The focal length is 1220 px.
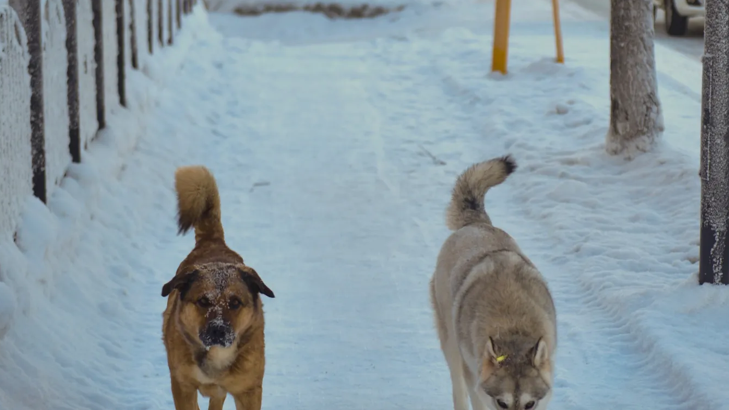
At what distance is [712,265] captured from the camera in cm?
711

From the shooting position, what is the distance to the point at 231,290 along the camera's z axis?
16.2 feet

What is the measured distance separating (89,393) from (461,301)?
1931mm

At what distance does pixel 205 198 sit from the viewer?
598 centimetres

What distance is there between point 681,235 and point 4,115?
4.60 metres

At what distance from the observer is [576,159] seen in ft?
35.4

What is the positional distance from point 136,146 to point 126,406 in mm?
5198

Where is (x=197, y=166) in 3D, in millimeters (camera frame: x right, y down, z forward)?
(-815, -186, 5945)

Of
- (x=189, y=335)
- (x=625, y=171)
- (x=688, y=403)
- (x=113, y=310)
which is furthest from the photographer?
(x=625, y=171)

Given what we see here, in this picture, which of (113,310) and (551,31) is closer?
(113,310)

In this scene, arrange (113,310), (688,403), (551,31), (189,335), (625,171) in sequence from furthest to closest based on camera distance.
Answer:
(551,31) > (625,171) > (113,310) > (688,403) > (189,335)

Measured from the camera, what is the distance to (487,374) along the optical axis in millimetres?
4996

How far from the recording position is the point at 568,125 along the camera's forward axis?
40.5 feet

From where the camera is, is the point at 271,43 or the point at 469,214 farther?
the point at 271,43

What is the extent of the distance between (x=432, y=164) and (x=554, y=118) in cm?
220

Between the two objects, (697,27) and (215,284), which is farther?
(697,27)

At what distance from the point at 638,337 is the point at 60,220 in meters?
3.65

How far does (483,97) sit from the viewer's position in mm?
13921

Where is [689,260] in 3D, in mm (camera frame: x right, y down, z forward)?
(2144, 363, 7977)

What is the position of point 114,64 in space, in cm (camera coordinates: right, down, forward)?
(-228, -128, 1115)

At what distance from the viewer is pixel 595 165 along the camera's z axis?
1061 centimetres

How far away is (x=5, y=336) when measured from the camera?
233 inches

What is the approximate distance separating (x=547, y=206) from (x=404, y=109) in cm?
431
